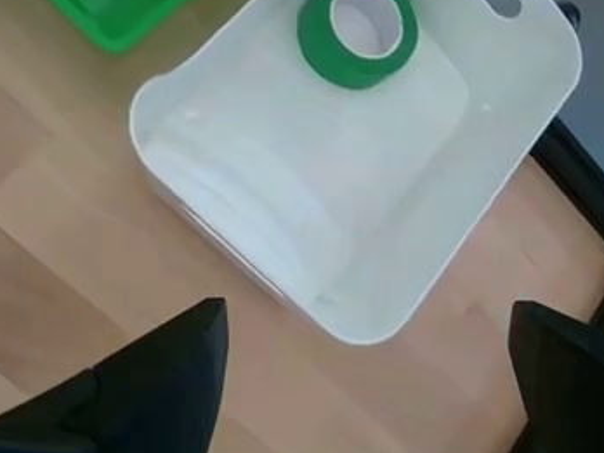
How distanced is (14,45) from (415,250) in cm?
21.2

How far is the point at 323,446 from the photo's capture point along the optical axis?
0.30 m

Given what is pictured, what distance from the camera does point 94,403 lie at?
65 millimetres

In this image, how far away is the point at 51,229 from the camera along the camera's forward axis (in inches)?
10.41

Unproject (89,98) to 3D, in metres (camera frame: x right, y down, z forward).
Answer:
(-0.102, -0.062, 0.273)

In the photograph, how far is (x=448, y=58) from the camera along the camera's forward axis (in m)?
0.33

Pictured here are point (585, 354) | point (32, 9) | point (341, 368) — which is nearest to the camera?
point (585, 354)

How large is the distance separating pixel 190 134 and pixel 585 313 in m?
0.28

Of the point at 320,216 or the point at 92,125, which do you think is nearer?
the point at 92,125

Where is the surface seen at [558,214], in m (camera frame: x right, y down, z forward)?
(0.170, -0.008, 0.367)

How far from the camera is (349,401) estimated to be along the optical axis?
12.14 inches

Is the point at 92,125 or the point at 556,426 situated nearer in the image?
the point at 556,426

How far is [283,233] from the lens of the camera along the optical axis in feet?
0.98

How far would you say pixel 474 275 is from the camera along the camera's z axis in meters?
0.34

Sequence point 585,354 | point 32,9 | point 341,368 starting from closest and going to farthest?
point 585,354 → point 32,9 → point 341,368

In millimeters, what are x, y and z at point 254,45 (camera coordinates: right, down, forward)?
(-25, -95, 299)

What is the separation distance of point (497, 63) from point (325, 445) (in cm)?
23.1

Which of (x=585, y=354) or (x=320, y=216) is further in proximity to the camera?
(x=320, y=216)

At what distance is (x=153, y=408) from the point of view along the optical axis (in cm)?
7.0

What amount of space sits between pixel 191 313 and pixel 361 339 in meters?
0.14

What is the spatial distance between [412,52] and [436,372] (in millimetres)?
182

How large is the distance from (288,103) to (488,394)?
0.692ft

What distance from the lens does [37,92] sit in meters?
0.27
